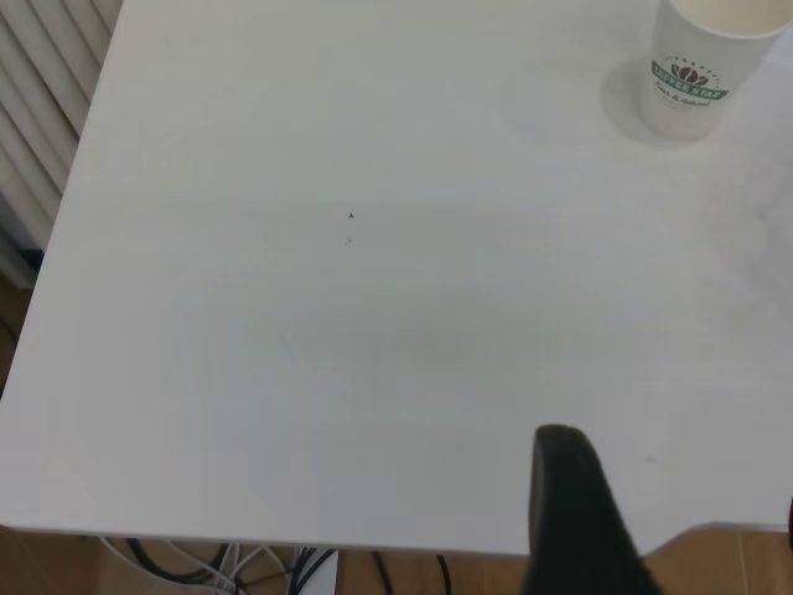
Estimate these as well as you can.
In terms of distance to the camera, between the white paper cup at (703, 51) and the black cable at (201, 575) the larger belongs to the black cable.
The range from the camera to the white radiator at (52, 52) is 80.5 cm.
